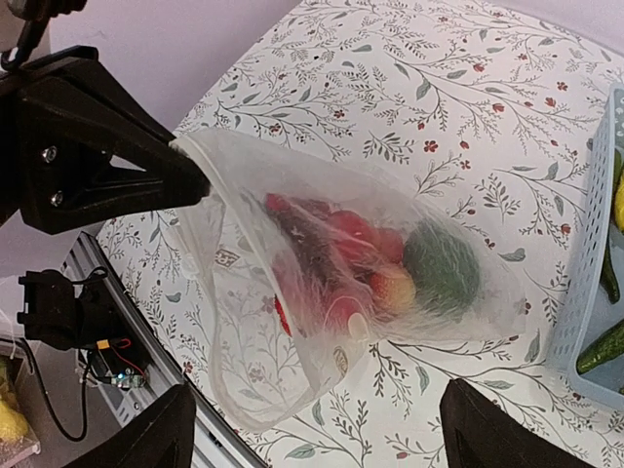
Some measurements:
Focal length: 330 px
I need the approach-axis distance from the fingertips to the basket seen at (588, 314). Use cm. No need to be exact. Answer: 7 cm along the approach axis.
Exercise: find the lateral displacement from the fingertips to the basket seen at (588, 314). Use cm. No need to be exact. Answer: From here, 19 cm right.
